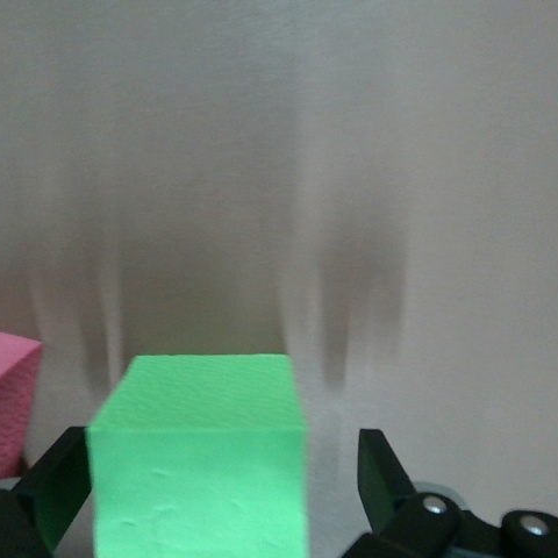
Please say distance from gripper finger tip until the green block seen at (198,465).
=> about 5.2 centimetres
